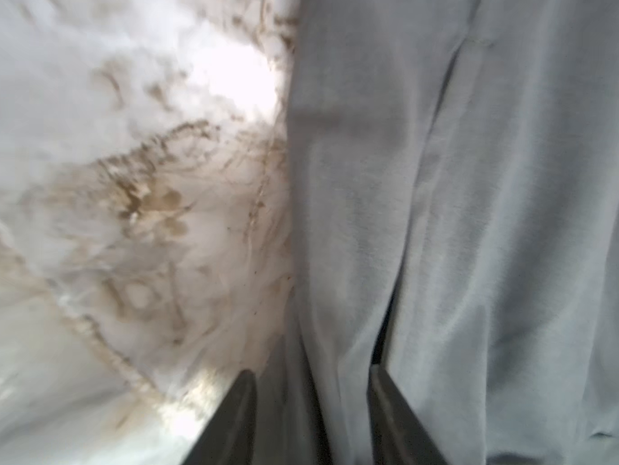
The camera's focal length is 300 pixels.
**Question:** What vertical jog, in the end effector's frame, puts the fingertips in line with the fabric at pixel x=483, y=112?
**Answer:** Go 0.069 m up.

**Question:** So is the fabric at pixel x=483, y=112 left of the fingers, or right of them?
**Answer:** Going by the photo, right.

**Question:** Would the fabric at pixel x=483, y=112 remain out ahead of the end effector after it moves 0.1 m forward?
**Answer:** No.

